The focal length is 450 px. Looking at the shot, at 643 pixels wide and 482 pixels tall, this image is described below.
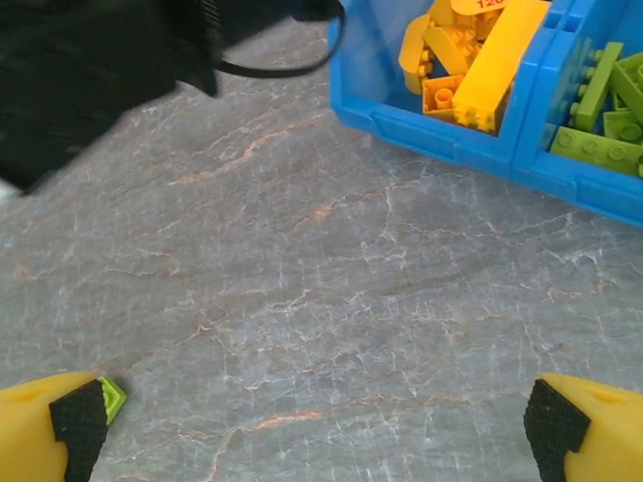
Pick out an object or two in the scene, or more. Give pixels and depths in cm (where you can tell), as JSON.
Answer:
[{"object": "bin", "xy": [435, 137], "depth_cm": 32.9}, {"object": "small green lego", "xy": [111, 398]}]

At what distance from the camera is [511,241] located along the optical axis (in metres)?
0.34

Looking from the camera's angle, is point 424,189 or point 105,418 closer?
point 105,418

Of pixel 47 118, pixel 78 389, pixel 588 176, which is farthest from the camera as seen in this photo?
pixel 588 176

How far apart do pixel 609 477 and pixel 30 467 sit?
0.09 m

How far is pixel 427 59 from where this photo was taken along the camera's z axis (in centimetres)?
38.1

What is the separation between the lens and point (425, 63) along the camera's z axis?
38.3 centimetres

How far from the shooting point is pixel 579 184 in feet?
0.93

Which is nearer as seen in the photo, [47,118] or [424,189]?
[47,118]

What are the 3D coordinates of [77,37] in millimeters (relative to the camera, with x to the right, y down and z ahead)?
(-68, -57, 121)

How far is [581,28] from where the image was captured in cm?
25.2

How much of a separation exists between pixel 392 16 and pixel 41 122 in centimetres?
31.8

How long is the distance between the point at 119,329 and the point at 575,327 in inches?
15.60

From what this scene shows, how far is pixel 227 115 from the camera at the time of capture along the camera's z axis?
483 millimetres

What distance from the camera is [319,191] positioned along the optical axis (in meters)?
0.41

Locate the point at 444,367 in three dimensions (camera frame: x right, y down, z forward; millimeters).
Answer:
(89, 91, 327)

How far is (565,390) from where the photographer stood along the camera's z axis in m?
0.08

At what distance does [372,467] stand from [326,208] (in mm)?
209
